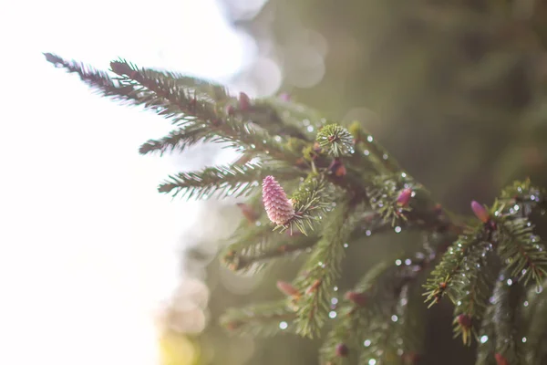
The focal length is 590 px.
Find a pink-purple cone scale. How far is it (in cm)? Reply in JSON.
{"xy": [276, 202], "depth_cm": 41.6}
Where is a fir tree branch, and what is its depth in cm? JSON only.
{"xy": [198, 111], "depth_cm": 50.6}
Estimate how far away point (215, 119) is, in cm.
51.1
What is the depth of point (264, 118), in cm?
63.2
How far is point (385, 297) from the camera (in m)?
0.591
